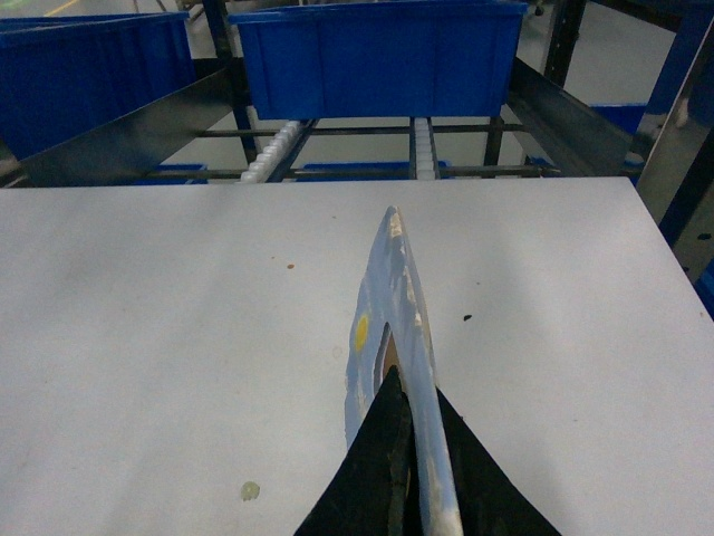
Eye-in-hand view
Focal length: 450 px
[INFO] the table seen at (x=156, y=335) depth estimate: 11.7 in.
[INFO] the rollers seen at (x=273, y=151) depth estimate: 26.7 in.
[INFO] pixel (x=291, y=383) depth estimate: 10.3 in.
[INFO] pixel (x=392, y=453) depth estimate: 2.9 in.
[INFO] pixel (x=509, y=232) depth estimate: 13.8 in.
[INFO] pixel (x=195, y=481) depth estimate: 8.8 in.
